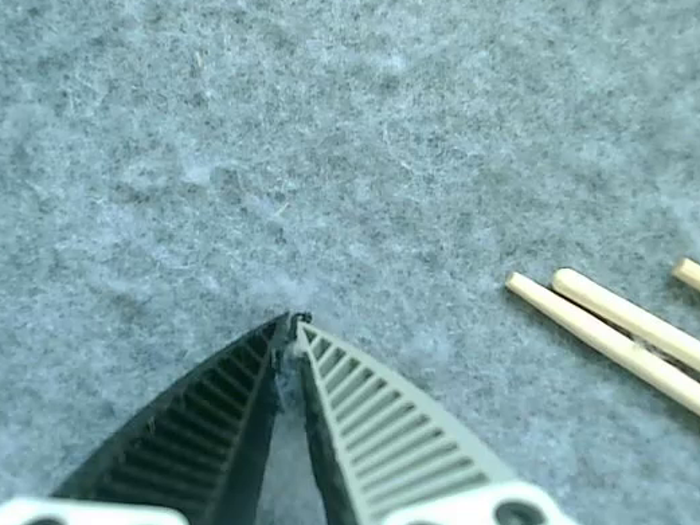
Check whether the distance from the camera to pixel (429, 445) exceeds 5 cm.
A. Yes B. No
A. Yes

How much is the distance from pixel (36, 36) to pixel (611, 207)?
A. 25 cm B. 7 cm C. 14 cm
C. 14 cm

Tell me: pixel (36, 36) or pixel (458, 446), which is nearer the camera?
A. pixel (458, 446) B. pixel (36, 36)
A. pixel (458, 446)

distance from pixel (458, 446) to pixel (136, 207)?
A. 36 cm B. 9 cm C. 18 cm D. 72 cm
B. 9 cm

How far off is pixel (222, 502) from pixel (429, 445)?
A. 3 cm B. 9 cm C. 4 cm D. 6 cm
A. 3 cm

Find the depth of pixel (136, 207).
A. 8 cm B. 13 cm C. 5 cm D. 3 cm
B. 13 cm

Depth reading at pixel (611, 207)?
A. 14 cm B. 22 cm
A. 14 cm

